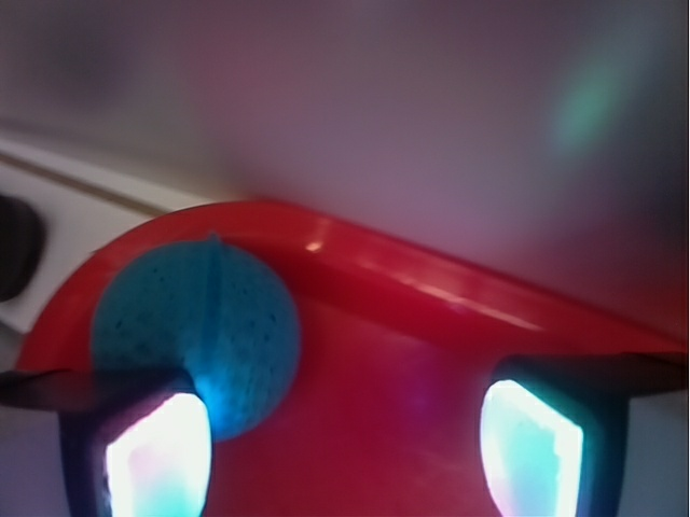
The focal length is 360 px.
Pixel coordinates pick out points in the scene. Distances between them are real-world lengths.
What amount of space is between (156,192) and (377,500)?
0.100m

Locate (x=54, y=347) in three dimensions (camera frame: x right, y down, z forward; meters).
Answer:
(-0.061, 0.019, 0.075)

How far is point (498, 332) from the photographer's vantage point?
0.073 meters

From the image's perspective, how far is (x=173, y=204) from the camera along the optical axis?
101 millimetres

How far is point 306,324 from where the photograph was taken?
88mm

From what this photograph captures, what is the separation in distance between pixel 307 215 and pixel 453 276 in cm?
3.3

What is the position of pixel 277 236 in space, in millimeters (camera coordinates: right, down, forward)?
(-11, -6, 77)

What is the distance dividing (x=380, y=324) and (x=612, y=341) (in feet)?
0.162

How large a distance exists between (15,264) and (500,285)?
0.395ft

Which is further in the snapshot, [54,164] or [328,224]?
[54,164]

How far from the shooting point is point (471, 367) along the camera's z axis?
0.085 m

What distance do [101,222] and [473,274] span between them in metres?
0.102

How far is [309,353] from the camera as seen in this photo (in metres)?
0.087

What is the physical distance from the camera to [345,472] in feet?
0.268

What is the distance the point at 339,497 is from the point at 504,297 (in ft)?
0.193

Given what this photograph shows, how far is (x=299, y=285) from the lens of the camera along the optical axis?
87mm

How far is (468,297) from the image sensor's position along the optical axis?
0.235 ft

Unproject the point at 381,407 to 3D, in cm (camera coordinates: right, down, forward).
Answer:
(1.3, 3.4, 8.4)

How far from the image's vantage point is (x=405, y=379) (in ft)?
0.279

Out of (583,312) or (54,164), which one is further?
(54,164)
